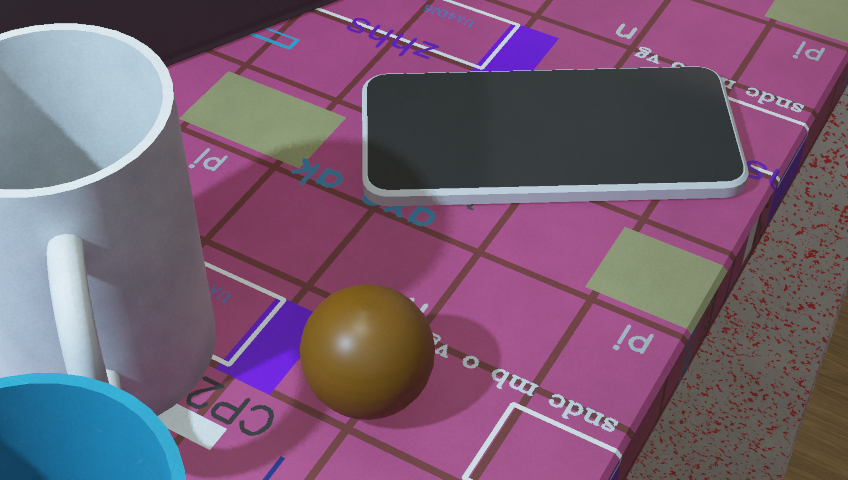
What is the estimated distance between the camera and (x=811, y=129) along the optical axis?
21.59 inches

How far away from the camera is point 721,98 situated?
0.54 m

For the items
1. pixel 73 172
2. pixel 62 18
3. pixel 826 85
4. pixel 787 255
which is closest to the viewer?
pixel 73 172

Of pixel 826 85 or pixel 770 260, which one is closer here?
pixel 826 85

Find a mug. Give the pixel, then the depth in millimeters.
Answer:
(98, 218), 376 millimeters

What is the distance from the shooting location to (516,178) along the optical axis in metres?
0.51

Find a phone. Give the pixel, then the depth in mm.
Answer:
[549, 136], 524 mm

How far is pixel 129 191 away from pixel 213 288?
4.32 inches

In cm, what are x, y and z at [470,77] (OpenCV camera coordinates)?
(1.9, -6.5, 54.8)

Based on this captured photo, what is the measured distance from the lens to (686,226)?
50.3 cm

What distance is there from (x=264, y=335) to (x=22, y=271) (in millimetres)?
105

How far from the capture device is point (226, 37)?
571 mm

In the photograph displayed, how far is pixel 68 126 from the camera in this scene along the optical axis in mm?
439

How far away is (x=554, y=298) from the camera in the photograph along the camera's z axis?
47.9 centimetres

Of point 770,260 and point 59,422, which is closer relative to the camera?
point 59,422

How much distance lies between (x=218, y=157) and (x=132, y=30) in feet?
0.20

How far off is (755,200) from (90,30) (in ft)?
0.82

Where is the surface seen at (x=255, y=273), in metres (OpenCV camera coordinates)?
(-0.060, 0.012, 0.488)

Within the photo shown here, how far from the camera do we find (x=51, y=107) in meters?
0.43
